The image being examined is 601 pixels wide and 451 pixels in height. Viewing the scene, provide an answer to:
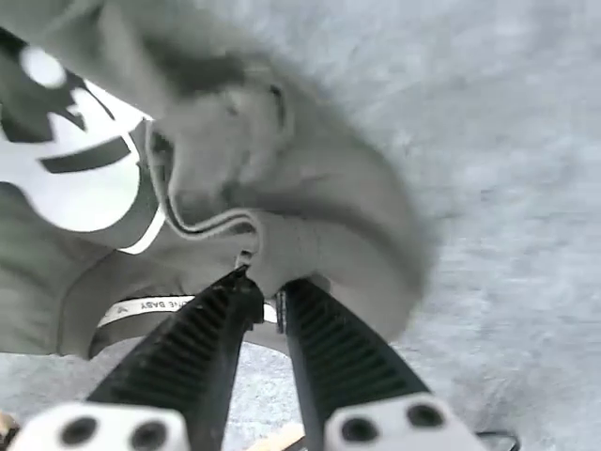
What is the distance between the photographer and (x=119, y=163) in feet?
0.497

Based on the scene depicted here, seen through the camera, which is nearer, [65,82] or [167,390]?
[167,390]

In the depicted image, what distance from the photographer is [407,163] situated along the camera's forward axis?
0.161m

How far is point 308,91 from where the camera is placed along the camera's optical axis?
145 mm

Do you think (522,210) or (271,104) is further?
(522,210)

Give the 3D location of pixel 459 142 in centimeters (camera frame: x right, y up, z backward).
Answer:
(6.0, 2.8, -15.6)

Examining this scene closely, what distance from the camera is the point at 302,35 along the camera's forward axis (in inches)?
5.37

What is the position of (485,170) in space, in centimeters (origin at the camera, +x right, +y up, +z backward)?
(7.2, 1.9, -16.2)

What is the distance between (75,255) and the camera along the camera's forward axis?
6.97 inches

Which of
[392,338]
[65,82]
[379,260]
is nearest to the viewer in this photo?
[65,82]

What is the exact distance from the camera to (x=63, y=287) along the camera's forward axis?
7.24 inches

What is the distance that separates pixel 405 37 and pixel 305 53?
0.105 ft

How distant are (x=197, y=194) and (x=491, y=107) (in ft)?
0.352

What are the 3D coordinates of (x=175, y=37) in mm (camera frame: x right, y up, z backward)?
(-36, 56, -130)

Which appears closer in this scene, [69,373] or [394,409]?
[394,409]

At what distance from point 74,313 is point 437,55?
0.179m

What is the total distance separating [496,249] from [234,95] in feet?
0.414

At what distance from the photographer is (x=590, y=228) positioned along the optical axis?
175 mm

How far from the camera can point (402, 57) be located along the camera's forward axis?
0.140 metres

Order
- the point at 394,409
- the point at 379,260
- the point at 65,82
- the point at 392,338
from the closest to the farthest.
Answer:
1. the point at 394,409
2. the point at 65,82
3. the point at 379,260
4. the point at 392,338

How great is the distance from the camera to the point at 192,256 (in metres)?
0.173

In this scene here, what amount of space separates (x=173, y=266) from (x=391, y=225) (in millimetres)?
90

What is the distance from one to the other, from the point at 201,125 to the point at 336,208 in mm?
56
